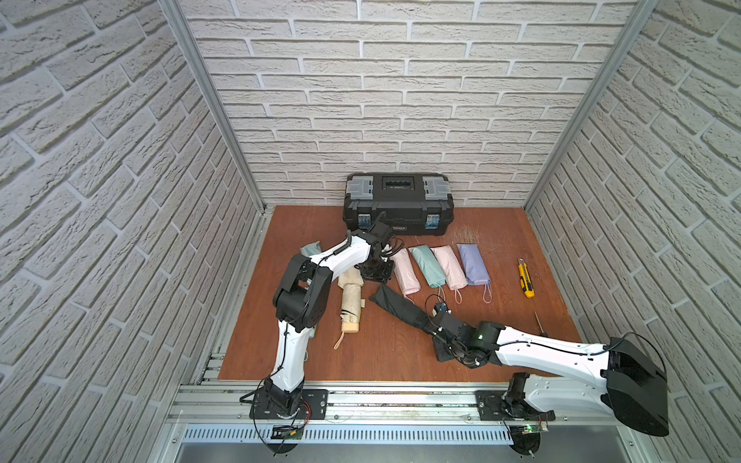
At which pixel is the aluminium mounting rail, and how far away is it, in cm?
(351, 404), 76.7 cm
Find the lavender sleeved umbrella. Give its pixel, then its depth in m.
(475, 269), 0.999 m
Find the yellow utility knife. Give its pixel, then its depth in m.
(526, 281), 0.984 m
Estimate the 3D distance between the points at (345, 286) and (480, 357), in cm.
50.3
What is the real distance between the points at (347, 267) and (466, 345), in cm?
32.1
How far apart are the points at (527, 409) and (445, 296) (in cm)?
38.4
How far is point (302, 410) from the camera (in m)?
0.738
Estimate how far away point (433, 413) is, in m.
0.747
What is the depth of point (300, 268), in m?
0.553
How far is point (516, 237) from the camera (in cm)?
113.3
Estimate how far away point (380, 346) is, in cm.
86.1
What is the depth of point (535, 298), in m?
0.959
